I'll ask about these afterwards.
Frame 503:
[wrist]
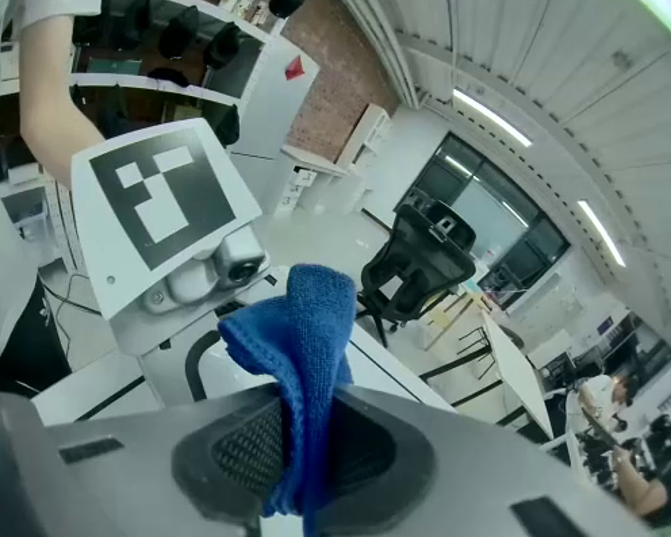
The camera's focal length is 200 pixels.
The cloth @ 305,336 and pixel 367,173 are 4.81m apart.
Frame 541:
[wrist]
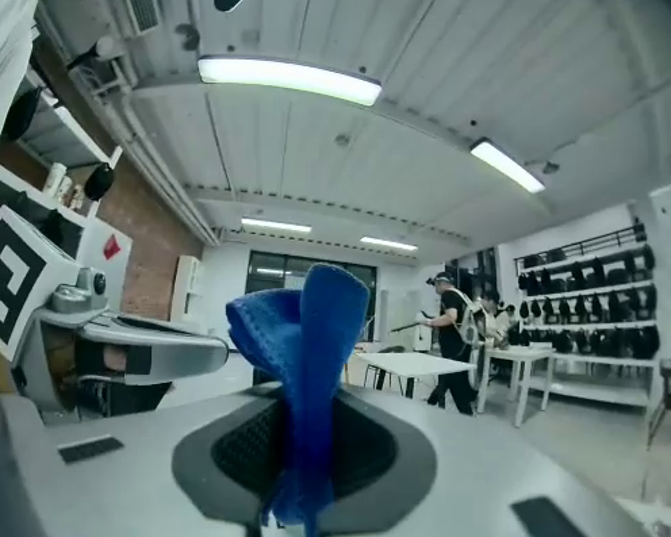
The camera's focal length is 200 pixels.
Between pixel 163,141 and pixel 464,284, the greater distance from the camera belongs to pixel 464,284.
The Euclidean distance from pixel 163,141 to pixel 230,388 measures 3.19m.
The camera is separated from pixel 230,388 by 2.13m.
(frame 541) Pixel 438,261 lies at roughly 5.12m from the camera.
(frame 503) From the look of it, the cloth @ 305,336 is 0.09m from the camera.
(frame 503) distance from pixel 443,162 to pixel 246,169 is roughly 4.07m
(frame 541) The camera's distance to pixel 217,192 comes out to 2.82m.
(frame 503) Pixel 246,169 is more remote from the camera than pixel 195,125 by 1.36m.
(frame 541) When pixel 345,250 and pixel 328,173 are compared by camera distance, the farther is pixel 345,250.
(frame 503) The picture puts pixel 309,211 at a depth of 2.92m.
